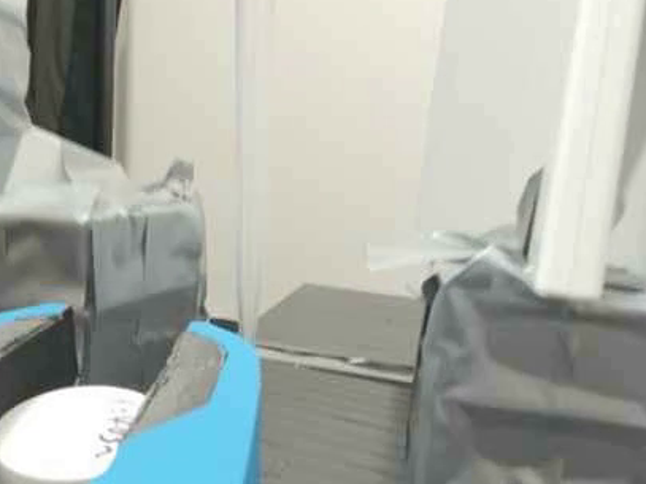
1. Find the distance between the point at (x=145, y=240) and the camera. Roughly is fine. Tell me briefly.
Roughly 327 millimetres from the viewpoint.
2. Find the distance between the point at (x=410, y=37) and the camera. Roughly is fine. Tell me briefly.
Roughly 1124 millimetres from the viewpoint.
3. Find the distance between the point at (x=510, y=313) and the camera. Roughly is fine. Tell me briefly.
Roughly 230 millimetres from the viewpoint.
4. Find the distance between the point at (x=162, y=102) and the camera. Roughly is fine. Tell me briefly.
Roughly 1270 millimetres from the viewpoint.
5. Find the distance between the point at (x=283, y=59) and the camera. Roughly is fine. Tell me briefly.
Roughly 1191 millimetres from the viewpoint.
